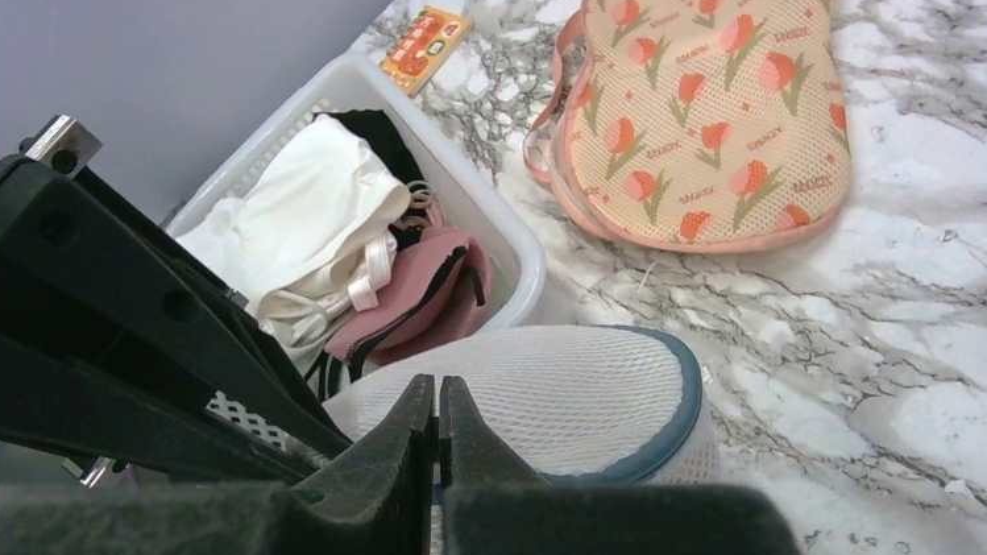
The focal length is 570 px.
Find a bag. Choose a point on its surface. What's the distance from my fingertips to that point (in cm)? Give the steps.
Where the fingertips would meet: pixel (437, 384), depth: about 14.9 cm
Bag: pixel (695, 164), depth: about 37.8 cm
Ahead = object depth - fingertip depth = 37.8 - 14.9 = 22.9 cm
Right of the fingertips: about 16.0 cm
Down from the fingertips: about -11.8 cm
Straight-line distance = sqrt(ahead^2 + right^2 + down^2) = sqrt(22.9^2 + 16.0^2 + (-11.8)^2) = 30.3 cm
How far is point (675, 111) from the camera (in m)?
0.400
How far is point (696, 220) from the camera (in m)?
0.347
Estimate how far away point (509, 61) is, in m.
0.548
